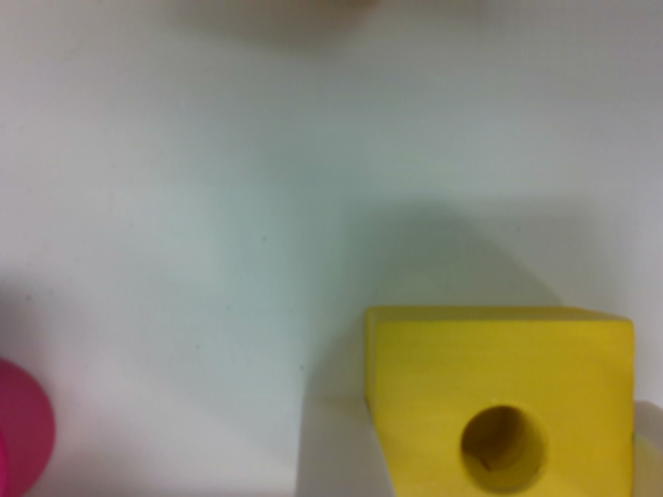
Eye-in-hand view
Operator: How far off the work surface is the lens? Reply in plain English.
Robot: The lens's height over the work surface is 15.2 centimetres.
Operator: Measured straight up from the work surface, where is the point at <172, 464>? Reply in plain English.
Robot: The point at <172, 464> is 0.0 centimetres above the work surface.
